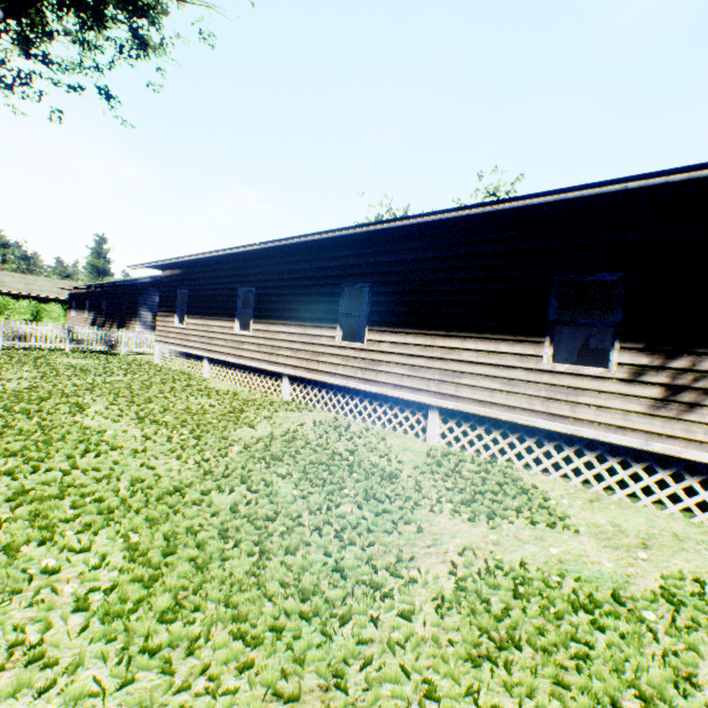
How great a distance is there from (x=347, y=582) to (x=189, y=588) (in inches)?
48.8

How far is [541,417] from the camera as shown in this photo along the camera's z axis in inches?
247

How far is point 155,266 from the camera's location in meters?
15.2

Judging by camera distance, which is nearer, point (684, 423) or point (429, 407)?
point (684, 423)

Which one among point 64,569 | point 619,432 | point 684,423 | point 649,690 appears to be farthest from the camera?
point 619,432

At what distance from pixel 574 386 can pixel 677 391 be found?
127 cm

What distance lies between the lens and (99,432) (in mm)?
6321

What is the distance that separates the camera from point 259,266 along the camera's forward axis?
12094 millimetres

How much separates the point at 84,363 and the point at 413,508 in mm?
15835

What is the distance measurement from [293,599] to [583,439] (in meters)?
5.26

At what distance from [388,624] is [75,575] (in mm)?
2458

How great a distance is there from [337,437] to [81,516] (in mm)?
4539

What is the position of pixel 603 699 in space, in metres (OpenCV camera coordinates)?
(1.46, 2.03, 2.16)

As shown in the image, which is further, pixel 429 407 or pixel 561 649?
pixel 429 407

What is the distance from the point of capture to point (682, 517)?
5.12 m

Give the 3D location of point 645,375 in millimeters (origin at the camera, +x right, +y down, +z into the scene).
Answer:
(4290, 309, 5370)

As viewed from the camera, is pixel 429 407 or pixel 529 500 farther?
pixel 429 407

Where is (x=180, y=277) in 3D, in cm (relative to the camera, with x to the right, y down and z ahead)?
(-761, -335, 1609)

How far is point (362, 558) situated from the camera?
3.38m

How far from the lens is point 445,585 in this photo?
3130 millimetres

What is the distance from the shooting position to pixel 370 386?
8.65 meters

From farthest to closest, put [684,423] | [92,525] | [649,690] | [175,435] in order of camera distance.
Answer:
[175,435] → [684,423] → [92,525] → [649,690]

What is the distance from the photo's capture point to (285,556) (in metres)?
3.31
